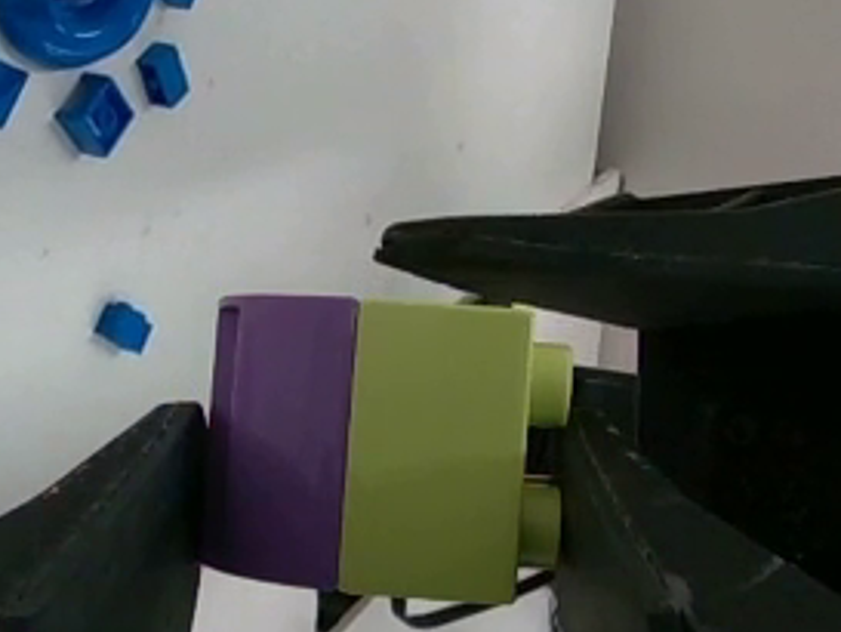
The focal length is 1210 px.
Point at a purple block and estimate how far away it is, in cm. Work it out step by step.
Pixel: (284, 371)
Endpoints: (267, 581), (289, 298)
Apparent size = sqrt((289 - 267)^2 + (581 - 298)^2) = 284 px
Actual size ≈ 3.2 cm
Depth = focal length * actual size / apparent size = 1210 * 3.2 / 284 = 13.6 cm
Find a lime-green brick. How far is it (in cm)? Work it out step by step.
Pixel: (448, 396)
Endpoints: (444, 600), (465, 308)
Apparent size = sqrt((465 - 444)^2 + (600 - 308)^2) = 293 px
Actual size ≈ 3.2 cm
Depth = focal length * actual size / apparent size = 1210 * 3.2 / 293 = 13.2 cm
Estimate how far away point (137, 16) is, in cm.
31.0
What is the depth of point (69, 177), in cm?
32.2
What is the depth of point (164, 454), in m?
0.123
